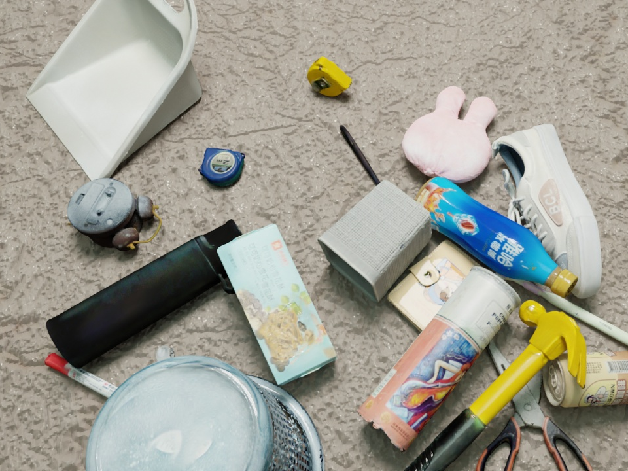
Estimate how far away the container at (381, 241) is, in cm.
73.6
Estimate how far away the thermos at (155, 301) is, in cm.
72.6
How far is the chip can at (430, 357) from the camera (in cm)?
67.6
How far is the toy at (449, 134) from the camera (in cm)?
83.0
